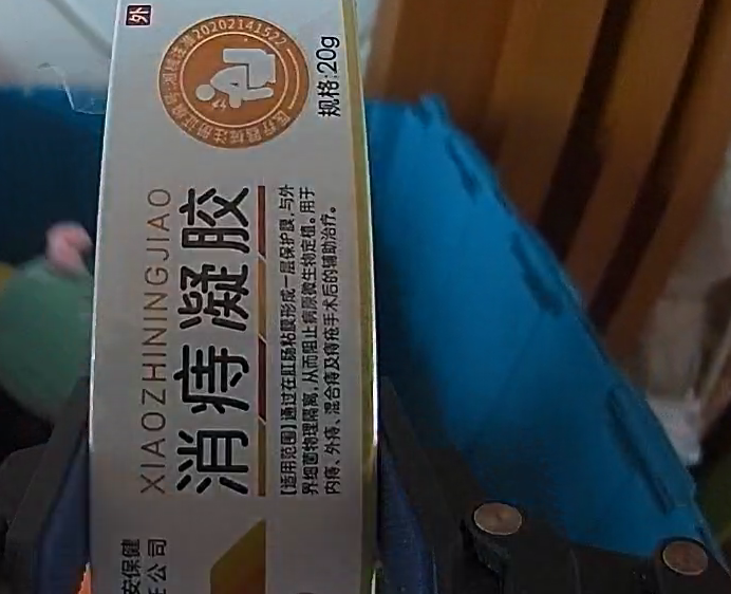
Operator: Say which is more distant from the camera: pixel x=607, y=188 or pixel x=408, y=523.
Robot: pixel x=607, y=188
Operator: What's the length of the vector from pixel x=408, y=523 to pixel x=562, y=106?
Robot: approx. 590 mm
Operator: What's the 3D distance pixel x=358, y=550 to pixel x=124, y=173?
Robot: approx. 75 mm
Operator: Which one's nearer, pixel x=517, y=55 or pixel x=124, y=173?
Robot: pixel x=124, y=173
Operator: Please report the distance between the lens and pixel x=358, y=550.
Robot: approx. 100 mm
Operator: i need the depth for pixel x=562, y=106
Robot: approx. 605 mm
